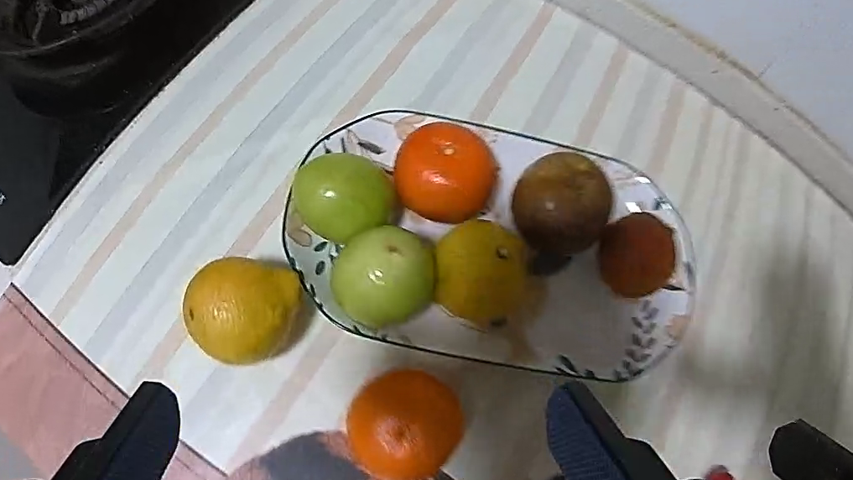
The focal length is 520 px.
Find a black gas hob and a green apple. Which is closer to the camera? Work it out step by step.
Black gas hob: at (4, 125), depth ~ 37.4 cm
Green apple: at (382, 280), depth ~ 26.1 cm
Compare the depths: 26.1 < 37.4
Closer to the camera: green apple
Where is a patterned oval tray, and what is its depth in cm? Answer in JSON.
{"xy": [573, 330], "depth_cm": 30.8}
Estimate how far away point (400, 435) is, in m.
0.25
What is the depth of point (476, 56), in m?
0.40
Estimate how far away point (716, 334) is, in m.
0.31
